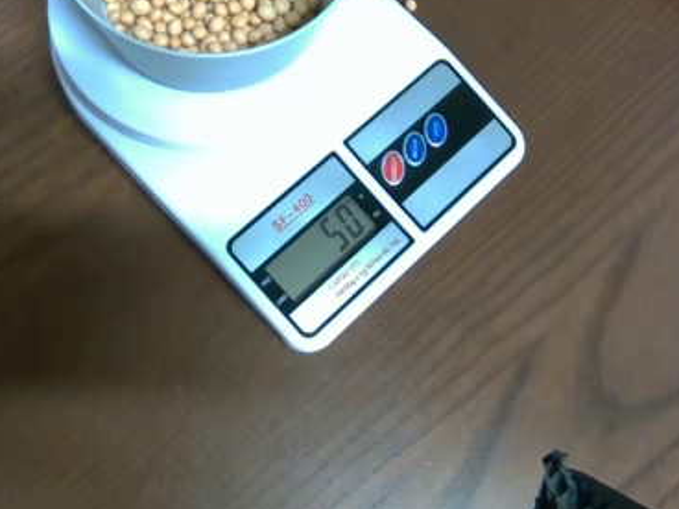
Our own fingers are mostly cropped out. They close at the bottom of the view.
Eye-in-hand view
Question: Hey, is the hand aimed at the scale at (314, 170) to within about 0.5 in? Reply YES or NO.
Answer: NO

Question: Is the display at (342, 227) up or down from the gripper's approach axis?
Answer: down

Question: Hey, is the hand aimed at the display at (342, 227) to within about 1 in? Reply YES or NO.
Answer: NO

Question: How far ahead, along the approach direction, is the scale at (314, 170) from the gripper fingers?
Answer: 0.195 m

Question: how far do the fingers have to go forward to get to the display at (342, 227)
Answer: 0.183 m

